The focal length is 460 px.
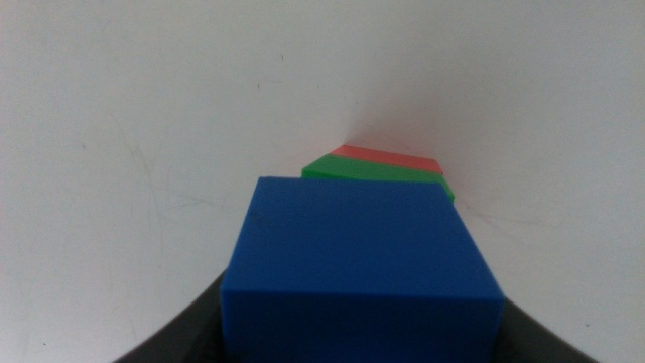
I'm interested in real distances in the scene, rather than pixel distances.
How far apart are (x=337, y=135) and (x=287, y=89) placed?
3.7 cm

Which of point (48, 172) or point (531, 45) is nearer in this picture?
point (531, 45)

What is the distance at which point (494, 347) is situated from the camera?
0.289 feet

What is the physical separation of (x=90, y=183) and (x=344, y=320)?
24.5 centimetres

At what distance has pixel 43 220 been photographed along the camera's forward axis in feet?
0.954

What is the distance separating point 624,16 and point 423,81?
9.9 centimetres

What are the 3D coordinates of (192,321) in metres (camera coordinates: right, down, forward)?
(-0.025, 0.027, 0.089)

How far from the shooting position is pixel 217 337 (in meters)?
0.089

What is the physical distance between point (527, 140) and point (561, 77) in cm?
3.5

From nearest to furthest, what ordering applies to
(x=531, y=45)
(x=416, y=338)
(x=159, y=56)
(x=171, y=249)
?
(x=416, y=338) < (x=531, y=45) < (x=159, y=56) < (x=171, y=249)

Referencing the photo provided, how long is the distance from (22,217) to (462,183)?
272 millimetres

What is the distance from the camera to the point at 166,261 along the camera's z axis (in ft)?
0.922

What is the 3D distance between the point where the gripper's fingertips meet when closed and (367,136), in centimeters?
14.4

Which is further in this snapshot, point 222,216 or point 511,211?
point 222,216

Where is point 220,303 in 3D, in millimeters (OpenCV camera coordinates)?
(-21, 25, 92)

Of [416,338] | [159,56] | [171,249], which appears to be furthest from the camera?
[171,249]

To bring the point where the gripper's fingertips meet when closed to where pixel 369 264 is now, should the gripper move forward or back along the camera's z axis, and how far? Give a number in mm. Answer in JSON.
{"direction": "back", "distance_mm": 26}

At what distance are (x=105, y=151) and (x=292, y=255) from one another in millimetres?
222

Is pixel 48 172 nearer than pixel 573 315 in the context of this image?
No

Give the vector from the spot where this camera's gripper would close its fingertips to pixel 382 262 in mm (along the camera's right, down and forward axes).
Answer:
(6, -15, -25)

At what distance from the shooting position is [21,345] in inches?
12.25

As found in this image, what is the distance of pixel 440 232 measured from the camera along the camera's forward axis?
0.107 metres

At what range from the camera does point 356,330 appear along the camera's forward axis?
0.086m

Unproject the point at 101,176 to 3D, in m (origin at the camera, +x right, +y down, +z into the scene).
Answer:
(-0.134, -0.002, 0.278)

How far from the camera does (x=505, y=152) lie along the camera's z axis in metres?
0.240

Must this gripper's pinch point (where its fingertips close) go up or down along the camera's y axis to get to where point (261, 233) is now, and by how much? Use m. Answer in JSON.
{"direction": "up", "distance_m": 0.020}

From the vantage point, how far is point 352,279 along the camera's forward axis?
8.7 centimetres
